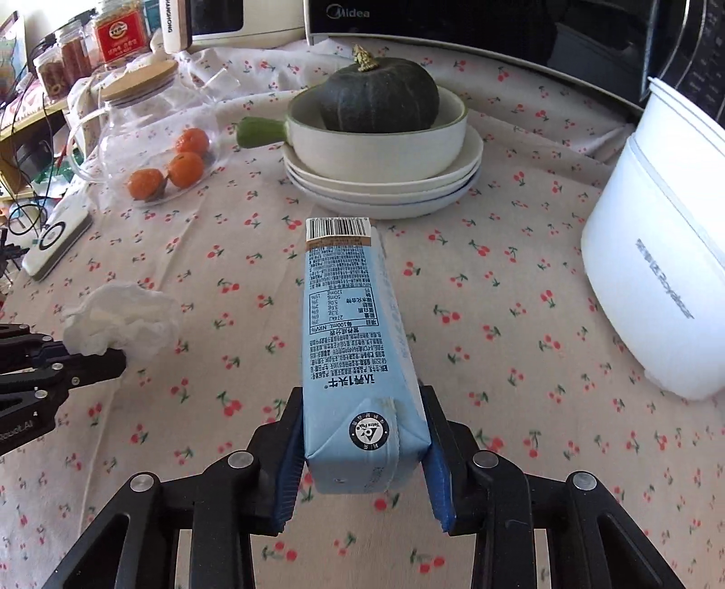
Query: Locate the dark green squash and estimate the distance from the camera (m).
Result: 379,98, 0.211 m
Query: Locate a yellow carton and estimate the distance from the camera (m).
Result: not visible
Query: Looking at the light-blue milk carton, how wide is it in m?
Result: 0.036
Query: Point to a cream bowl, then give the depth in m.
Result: 376,150, 0.209 m
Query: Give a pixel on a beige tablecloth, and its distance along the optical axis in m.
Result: 521,326, 0.209 m
